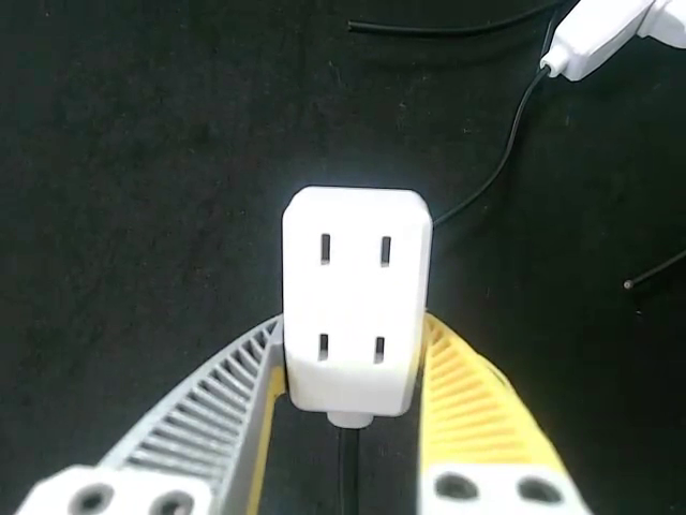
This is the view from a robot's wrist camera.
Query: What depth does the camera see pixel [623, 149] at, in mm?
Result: About 205 mm.
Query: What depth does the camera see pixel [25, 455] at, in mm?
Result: About 226 mm.
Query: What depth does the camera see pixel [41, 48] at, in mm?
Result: About 294 mm.
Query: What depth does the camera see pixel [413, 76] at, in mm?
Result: About 235 mm.
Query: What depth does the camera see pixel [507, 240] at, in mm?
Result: About 205 mm.
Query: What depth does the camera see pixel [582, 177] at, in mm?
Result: About 206 mm.
